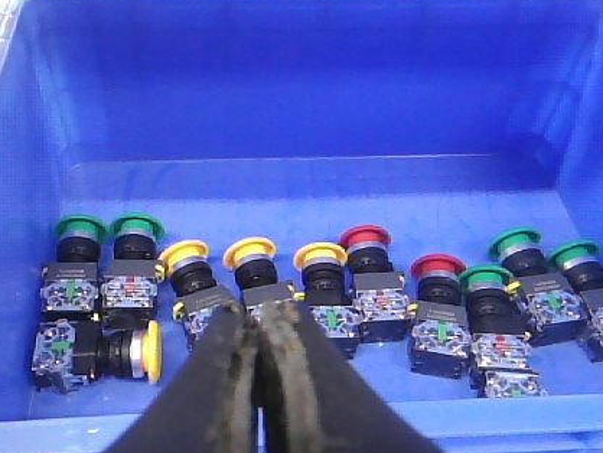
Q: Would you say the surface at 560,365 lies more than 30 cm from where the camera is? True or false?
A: true
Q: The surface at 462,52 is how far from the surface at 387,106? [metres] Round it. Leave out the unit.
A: 0.07
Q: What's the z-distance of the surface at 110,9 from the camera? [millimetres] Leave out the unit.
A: 462
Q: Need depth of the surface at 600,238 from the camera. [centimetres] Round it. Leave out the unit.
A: 53
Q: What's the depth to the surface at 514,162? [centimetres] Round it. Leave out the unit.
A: 61
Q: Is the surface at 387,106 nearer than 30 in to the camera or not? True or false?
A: true
